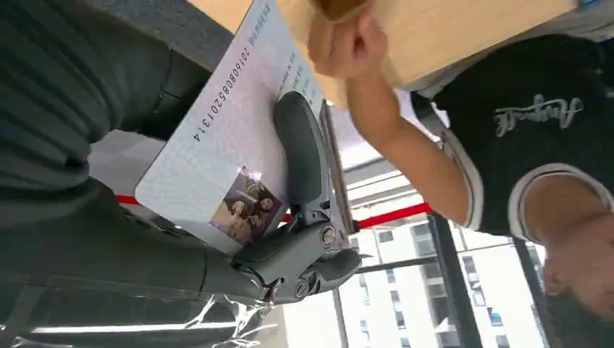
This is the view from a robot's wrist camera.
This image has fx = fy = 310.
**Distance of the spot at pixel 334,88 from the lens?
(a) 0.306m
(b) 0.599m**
(b)

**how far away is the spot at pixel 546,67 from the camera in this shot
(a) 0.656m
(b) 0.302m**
(a)

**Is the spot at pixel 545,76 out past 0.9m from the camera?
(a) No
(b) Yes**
(a)

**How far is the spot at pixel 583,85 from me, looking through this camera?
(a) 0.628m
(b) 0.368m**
(a)

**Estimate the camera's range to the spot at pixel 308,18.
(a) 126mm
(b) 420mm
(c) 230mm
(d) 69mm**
(b)

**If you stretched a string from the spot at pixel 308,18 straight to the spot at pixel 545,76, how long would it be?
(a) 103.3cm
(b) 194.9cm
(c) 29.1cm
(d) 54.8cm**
(d)

